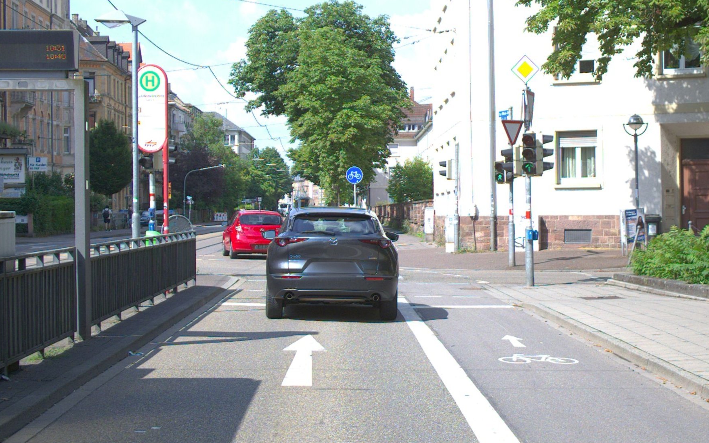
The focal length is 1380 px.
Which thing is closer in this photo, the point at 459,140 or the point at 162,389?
the point at 162,389

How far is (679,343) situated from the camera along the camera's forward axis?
1463 centimetres

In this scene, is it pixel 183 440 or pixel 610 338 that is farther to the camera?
pixel 610 338

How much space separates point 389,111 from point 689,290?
47.9 meters

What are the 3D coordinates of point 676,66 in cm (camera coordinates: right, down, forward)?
(905, -433, 3879)

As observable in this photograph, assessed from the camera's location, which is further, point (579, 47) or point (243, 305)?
point (579, 47)

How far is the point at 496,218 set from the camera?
40.7 m

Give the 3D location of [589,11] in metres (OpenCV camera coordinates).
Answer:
(5.58, -4.95, 32.85)

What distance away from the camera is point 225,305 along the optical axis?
21.3 metres

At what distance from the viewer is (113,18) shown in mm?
18942

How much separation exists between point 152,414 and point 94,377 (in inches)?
66.3

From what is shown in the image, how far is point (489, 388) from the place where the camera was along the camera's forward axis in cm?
1163

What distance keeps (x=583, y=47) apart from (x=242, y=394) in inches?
938

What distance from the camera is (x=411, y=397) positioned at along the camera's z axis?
439 inches

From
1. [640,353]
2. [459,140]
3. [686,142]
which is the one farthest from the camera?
[459,140]

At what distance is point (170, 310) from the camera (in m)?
18.7

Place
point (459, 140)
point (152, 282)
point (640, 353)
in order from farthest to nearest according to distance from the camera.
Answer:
point (459, 140), point (152, 282), point (640, 353)

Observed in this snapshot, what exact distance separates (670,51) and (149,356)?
24156 mm

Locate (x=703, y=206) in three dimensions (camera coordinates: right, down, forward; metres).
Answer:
(9.89, -0.43, 39.10)

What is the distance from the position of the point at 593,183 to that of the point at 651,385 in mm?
28317

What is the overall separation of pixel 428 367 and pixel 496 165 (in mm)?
27791

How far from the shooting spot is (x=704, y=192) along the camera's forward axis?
39076 millimetres

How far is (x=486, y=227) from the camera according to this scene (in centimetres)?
4070
